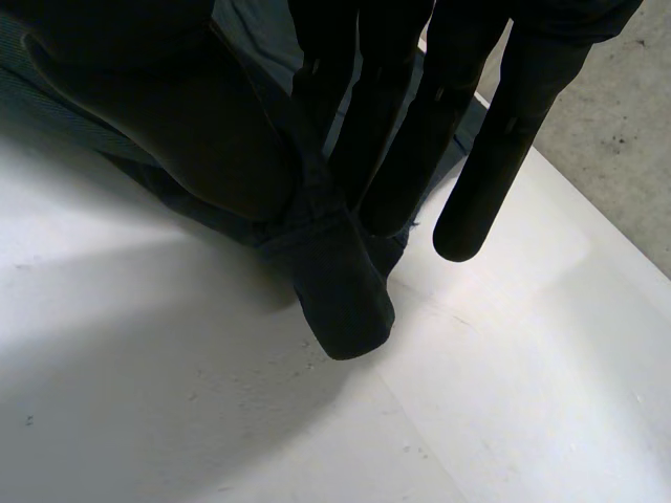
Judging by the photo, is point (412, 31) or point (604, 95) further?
point (604, 95)

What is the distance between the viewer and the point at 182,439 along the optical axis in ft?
0.35

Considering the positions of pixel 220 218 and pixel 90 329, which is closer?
pixel 90 329

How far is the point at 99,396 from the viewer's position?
10.3 centimetres

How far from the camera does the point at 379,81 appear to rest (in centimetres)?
12.3

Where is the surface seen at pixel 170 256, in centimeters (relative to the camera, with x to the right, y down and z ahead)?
(-5.5, 0.3, 14.1)

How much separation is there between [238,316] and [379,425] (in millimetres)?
60

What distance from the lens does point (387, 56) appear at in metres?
0.12

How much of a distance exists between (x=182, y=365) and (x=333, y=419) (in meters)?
0.05

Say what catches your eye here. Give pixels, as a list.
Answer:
- cloth [341,294]

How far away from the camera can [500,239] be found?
0.30m

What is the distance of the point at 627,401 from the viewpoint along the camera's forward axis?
243 mm

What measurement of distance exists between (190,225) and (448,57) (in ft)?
0.34

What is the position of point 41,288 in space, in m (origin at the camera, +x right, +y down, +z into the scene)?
(-0.079, 0.011, 0.112)

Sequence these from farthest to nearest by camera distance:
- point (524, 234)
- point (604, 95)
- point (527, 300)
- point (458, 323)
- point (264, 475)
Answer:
point (604, 95)
point (524, 234)
point (527, 300)
point (458, 323)
point (264, 475)

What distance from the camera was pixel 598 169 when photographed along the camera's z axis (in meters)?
0.56

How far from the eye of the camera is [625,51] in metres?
0.52

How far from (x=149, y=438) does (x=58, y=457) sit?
19mm
